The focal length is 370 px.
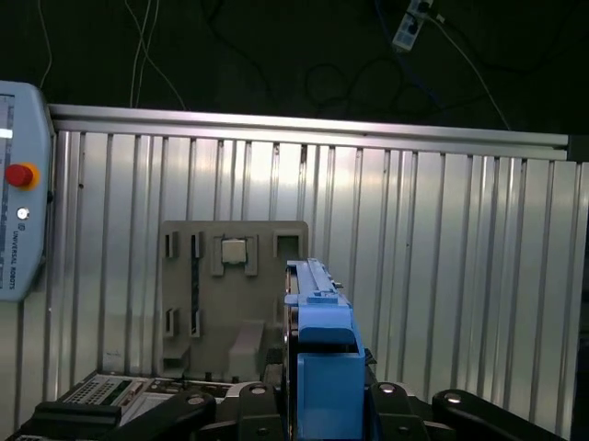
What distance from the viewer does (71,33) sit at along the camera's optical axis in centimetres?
134.3

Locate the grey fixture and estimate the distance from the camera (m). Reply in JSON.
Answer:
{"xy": [231, 304], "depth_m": 0.519}

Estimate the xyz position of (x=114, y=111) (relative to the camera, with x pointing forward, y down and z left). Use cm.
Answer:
(52.0, -16.3, 25.5)

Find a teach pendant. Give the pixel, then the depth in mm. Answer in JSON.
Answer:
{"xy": [18, 231], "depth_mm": 486}

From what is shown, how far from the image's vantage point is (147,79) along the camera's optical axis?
1.34m

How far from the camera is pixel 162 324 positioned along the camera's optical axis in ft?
1.64

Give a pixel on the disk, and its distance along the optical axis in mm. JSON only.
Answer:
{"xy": [317, 304], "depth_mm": 131}

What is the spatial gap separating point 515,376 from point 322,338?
55.8cm

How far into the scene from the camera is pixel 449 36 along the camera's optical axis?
4.405 ft

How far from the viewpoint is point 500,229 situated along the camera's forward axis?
52.8cm

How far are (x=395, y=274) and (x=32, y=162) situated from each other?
52.2 centimetres

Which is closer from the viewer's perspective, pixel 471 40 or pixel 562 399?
pixel 562 399

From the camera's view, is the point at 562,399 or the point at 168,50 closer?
the point at 562,399

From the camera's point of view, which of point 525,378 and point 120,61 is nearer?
point 525,378

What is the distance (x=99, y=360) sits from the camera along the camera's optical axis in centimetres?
53.0

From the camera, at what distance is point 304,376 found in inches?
4.45

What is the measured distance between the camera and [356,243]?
52.8cm

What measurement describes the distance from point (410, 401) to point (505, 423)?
25 millimetres

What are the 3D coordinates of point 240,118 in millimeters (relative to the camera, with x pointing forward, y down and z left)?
(523, -153, 74)

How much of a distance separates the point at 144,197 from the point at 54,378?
0.30 metres
